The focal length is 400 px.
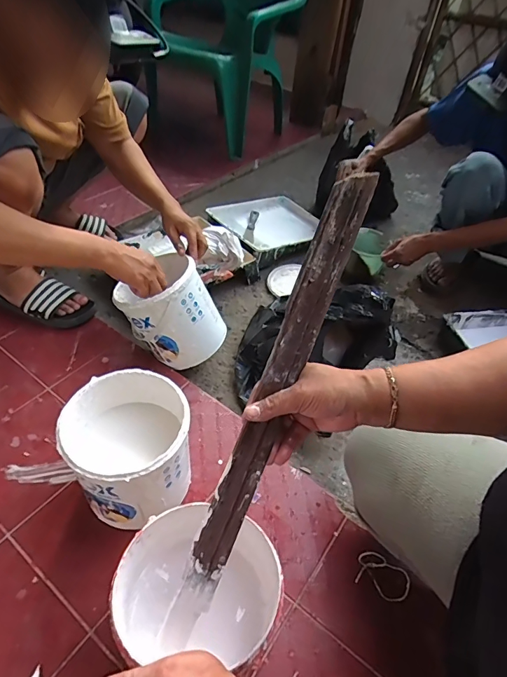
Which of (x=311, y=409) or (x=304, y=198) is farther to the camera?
(x=304, y=198)

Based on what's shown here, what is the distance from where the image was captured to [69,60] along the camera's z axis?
0.751 m

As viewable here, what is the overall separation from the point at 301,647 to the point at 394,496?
0.247m

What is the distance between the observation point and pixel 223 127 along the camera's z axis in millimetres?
1546

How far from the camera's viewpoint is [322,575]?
2.024 feet

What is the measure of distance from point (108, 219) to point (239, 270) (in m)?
0.524

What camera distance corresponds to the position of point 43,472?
68.5 cm

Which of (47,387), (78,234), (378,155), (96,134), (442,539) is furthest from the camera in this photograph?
(378,155)

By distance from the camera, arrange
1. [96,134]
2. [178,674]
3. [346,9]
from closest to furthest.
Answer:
1. [178,674]
2. [96,134]
3. [346,9]

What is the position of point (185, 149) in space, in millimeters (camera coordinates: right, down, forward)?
(-290, -809, 1723)

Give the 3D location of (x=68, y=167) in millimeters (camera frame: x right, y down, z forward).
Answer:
(-497, -459, 1078)

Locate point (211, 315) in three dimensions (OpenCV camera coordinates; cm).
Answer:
(-9.0, -4.8, 85.3)

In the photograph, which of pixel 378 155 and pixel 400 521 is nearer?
pixel 400 521

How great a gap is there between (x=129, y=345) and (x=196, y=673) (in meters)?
0.653

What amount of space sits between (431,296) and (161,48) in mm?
964

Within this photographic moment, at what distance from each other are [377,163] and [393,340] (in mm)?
714

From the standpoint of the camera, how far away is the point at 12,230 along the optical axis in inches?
23.89

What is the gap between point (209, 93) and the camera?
1498mm

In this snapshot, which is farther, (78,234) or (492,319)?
(492,319)

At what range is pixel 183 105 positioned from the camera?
158.0 cm

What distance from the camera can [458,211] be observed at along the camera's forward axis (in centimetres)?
100.2

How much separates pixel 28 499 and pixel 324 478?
51.0 centimetres

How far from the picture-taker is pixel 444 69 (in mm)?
2069
